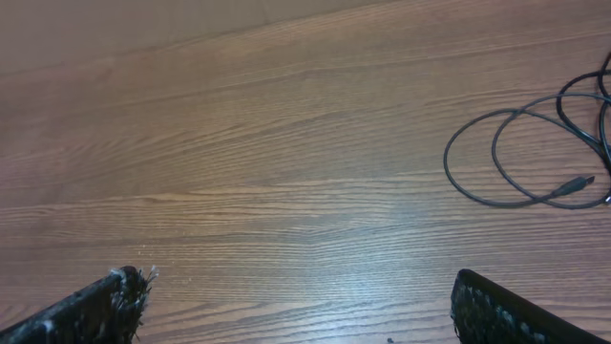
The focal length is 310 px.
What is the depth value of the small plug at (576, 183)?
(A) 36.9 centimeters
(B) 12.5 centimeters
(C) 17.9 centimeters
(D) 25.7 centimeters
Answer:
A
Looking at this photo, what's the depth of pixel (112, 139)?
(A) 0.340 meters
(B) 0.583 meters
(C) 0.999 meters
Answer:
B
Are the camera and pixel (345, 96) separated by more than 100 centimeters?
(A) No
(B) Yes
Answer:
A
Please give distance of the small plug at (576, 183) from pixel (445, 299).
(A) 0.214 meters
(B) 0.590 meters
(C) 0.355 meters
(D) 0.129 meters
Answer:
A
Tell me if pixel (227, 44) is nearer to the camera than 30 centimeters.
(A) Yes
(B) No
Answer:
B
